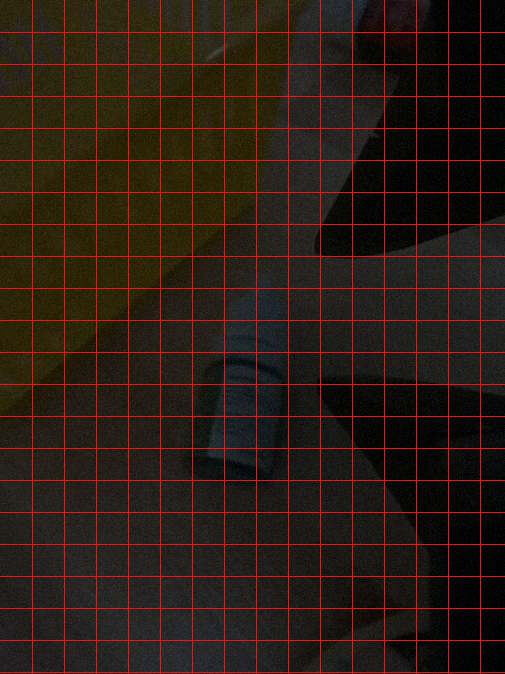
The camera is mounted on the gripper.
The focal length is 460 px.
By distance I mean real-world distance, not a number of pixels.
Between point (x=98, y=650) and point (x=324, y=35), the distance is 19.5 cm.
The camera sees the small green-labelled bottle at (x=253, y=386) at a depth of 9.6 cm.
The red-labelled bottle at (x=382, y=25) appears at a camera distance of 14.4 cm.
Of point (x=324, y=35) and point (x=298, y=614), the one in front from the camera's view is point (x=298, y=614).
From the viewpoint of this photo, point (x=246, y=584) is 9.1 cm away.
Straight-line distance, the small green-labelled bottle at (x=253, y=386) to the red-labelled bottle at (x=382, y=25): 12.5 cm.
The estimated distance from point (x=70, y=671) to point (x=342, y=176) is 13.8 cm.
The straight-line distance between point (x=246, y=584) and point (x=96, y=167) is 8.3 cm.
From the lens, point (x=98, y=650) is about 8.7 cm away.
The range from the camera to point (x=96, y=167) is 7.3 cm.
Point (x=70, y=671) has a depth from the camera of 8.6 cm.
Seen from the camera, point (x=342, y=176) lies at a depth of 13.6 cm.
